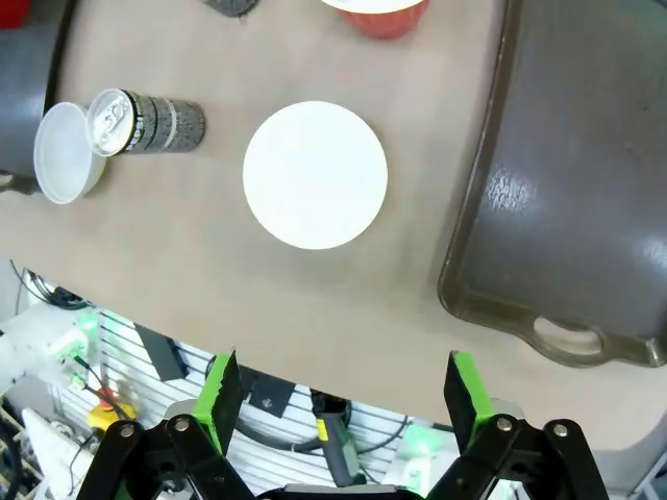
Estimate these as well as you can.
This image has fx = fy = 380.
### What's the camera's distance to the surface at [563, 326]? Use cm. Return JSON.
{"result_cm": 31.5}

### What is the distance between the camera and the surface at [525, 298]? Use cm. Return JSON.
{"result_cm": 31.6}

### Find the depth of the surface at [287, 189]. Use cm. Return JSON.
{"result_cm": 28.6}

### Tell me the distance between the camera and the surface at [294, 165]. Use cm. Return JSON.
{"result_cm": 28.1}

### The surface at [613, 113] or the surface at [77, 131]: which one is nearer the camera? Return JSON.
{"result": "surface at [613, 113]"}

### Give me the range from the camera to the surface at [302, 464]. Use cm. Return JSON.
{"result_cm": 60.4}

